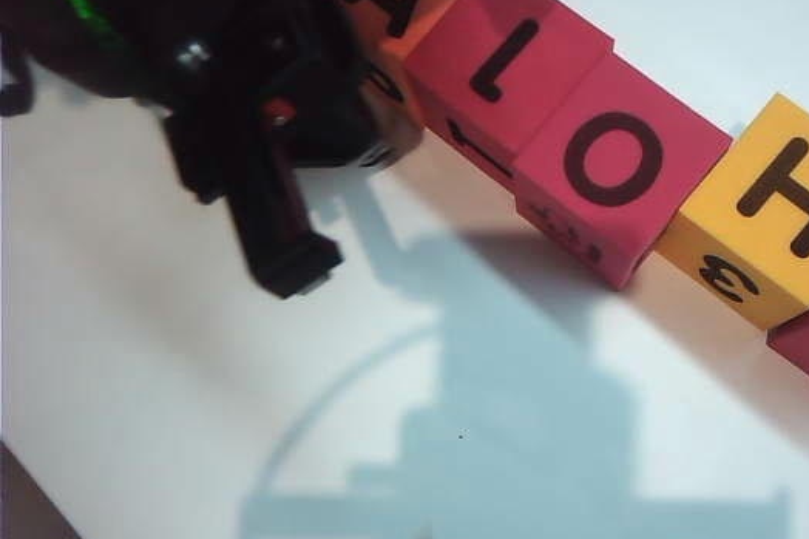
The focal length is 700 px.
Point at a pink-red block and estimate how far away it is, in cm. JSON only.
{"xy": [622, 153], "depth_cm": 22.4}
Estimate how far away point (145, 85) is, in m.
0.160
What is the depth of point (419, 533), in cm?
25.4
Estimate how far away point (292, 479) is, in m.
0.260
